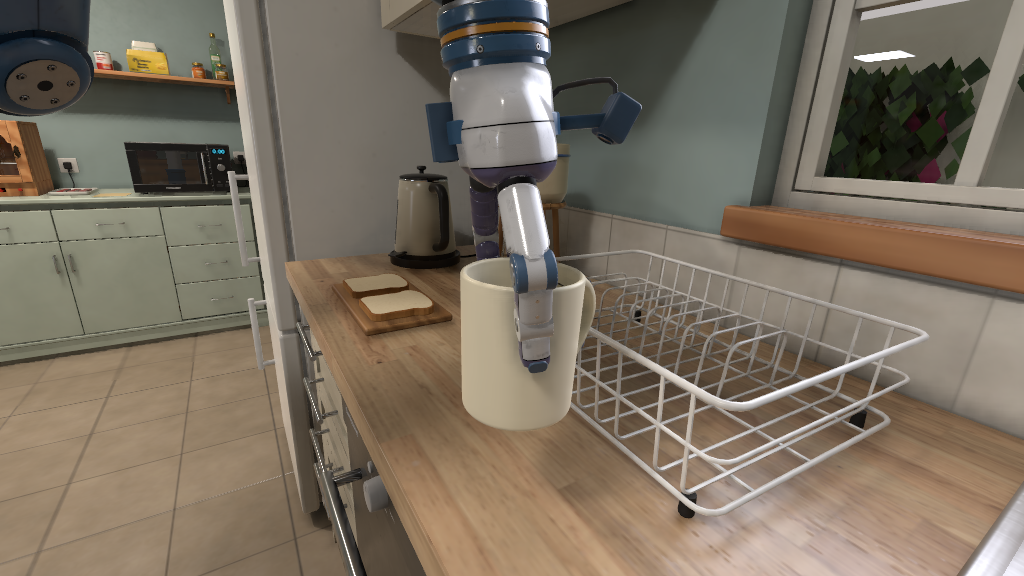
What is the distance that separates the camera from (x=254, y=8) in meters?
1.02

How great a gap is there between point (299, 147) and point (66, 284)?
228.4 cm

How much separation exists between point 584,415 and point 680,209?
0.52m

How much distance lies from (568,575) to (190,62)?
367.2cm

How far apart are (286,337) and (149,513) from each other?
0.86 metres

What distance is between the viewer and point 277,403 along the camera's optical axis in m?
2.11

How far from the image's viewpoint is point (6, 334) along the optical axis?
2329 mm

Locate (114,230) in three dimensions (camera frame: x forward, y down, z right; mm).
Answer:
(2446, -319, -2205)

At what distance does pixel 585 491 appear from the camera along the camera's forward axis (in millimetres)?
393

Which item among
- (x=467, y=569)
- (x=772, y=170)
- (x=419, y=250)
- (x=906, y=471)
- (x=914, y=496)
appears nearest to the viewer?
(x=467, y=569)

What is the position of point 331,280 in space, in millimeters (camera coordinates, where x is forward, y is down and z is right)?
(972, -17, -398)

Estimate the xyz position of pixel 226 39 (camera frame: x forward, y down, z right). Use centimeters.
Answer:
(289.3, -163.0, -187.3)

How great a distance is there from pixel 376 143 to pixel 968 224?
4.003 feet

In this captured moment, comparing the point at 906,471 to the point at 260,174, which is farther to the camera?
the point at 260,174

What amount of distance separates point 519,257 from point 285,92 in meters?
1.15

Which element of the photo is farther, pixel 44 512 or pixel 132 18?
pixel 132 18

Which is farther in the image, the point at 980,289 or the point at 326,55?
the point at 326,55

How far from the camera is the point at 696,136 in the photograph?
2.567 ft

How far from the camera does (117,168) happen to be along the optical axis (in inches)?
109.56

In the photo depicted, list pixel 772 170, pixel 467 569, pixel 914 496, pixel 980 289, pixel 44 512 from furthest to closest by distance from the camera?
pixel 44 512 > pixel 772 170 > pixel 980 289 > pixel 914 496 > pixel 467 569

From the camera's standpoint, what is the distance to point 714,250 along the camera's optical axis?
2.544ft

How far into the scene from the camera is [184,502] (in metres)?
1.52

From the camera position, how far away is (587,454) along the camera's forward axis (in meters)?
0.44
